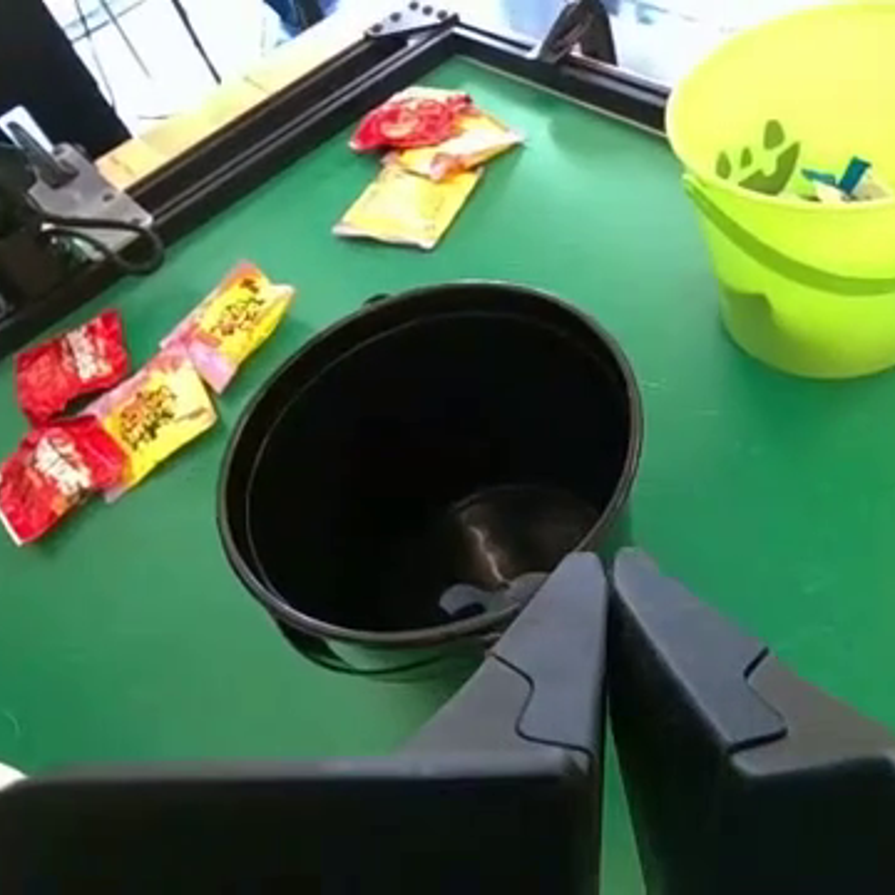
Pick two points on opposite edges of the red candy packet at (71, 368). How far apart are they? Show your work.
Actual size ≈ 7.1 cm
Opposite edges: (18, 395), (122, 343)
Size in the image = √((122 - 18)² + (395 - 343)²) = 116 px
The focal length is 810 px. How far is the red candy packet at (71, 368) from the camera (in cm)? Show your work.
Distance from the camera = focal length · actual size / size in the image = 810 · 7.1 / 116 = 49.6 cm
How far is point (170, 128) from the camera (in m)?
0.693
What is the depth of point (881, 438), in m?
0.363
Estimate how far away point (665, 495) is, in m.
0.370
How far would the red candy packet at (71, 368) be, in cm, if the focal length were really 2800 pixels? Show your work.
Distance from the camera = focal length · actual size / size in the image = 2800 · 7.1 / 116 = 171.4 cm
